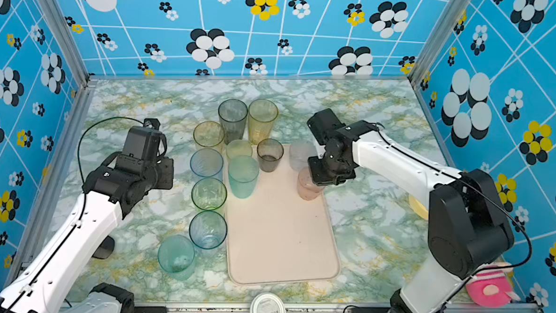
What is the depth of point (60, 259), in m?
0.452
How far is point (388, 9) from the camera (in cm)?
106.3
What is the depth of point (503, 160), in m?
0.874
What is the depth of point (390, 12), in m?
1.064
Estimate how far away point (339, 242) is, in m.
0.868
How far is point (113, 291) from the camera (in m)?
0.669
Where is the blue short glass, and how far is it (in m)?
(205, 162), 0.933 m
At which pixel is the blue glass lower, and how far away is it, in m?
(207, 232), 0.858 m
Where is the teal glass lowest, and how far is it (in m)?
(177, 256), 0.844 m
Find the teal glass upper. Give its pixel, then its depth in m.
(244, 175), 0.870 m
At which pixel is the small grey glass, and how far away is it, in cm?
(270, 150), 99.6 cm
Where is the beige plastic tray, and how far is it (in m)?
(279, 240), 0.865 m
